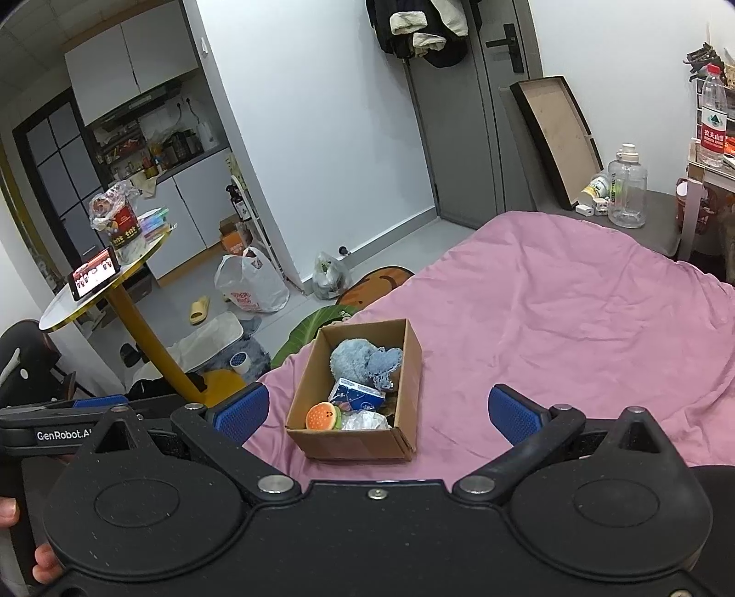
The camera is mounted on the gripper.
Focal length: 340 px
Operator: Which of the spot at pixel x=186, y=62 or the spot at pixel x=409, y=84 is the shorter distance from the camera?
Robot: the spot at pixel x=409, y=84
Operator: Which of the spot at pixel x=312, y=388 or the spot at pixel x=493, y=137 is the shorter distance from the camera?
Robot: the spot at pixel x=312, y=388
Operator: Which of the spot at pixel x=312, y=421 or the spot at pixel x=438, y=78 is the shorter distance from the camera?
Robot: the spot at pixel x=312, y=421
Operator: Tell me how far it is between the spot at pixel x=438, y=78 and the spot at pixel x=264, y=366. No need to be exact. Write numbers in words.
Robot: one hundred fifty-one centimetres
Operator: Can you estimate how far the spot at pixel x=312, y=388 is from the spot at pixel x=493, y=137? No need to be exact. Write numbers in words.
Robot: one hundred thirty-five centimetres
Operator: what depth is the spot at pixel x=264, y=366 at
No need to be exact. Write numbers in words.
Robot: one hundred thirty-one centimetres
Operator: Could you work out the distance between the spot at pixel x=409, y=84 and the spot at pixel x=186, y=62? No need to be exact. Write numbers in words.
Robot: one hundred seventy-one centimetres
